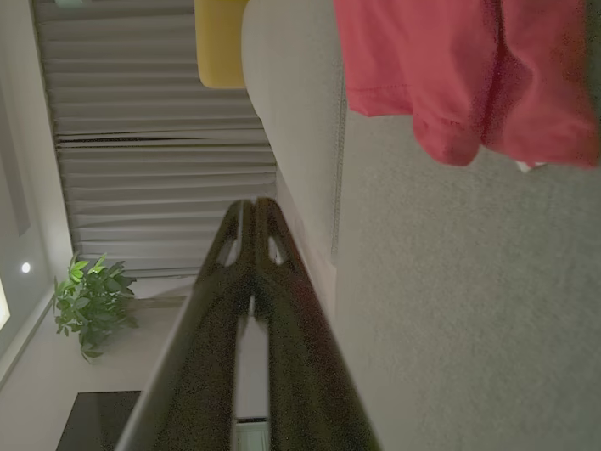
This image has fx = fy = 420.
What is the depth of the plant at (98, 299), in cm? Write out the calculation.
Physical size ≈ 73.0 cm
Opposite edges: (57, 332), (127, 277)
Size in the image = √((127 − 57)² + (332 − 277)²) = 89 px
Depth = focal length × physical size / size in the image = 420 × 73.0 / 89 = 344.5 cm
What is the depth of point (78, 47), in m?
3.477
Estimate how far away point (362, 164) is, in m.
0.330
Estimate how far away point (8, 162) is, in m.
3.513
